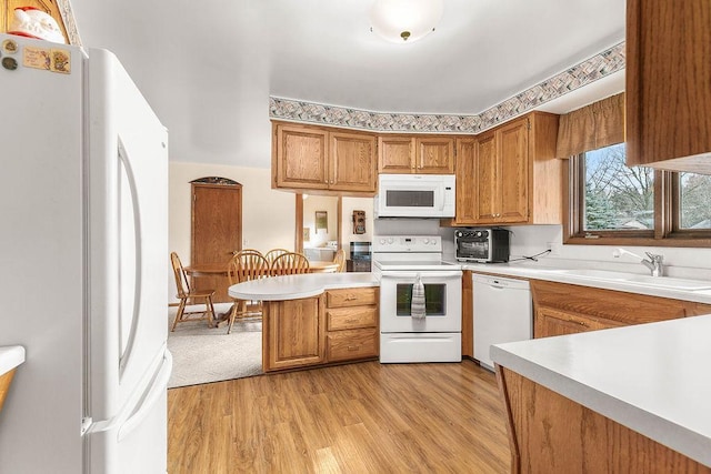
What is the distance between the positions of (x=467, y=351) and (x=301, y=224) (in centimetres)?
414

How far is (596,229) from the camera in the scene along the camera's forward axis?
8.74ft

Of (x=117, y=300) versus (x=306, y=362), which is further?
(x=306, y=362)

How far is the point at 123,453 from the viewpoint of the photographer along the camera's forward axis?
2.68 ft

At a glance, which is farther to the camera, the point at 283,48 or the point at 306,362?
the point at 306,362

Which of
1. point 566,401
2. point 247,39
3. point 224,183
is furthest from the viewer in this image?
point 224,183

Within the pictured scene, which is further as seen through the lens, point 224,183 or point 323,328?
point 224,183

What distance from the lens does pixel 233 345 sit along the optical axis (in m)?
3.43

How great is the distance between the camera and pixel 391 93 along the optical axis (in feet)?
9.34

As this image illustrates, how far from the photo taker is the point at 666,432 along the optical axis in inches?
16.8

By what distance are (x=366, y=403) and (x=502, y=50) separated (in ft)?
8.46

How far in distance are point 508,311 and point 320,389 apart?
1576mm

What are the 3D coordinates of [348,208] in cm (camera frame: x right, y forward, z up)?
(-16, 722, 65)

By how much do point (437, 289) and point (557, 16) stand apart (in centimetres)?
212

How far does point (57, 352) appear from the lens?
699mm

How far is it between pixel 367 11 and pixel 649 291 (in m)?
2.11

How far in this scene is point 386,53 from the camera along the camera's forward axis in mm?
2215

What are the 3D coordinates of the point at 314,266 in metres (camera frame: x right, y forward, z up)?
(-0.53, 4.17, -0.39)

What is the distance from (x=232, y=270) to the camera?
3863mm

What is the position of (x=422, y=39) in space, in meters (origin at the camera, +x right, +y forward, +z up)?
(0.43, 2.04, 1.25)

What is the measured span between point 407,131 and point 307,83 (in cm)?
113

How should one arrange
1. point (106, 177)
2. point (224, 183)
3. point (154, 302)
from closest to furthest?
point (106, 177) < point (154, 302) < point (224, 183)

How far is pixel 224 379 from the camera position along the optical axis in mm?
2605
